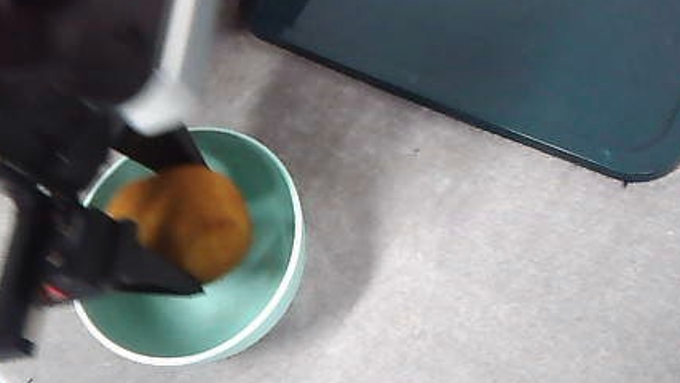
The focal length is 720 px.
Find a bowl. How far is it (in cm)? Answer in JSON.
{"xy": [158, 329], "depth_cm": 34.8}
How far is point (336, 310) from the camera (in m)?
0.365
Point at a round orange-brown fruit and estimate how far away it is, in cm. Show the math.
Location: (187, 209)
Edges: (136, 180), (247, 250)
Span in the image = √((247 - 136)² + (250 - 180)²) = 131 px
Physical span ≈ 6.0 cm
Distance = focal length × physical span / span in the image = 720 × 6.0 / 131 = 33.0 cm
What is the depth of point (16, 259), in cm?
25.2
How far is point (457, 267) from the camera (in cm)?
35.5
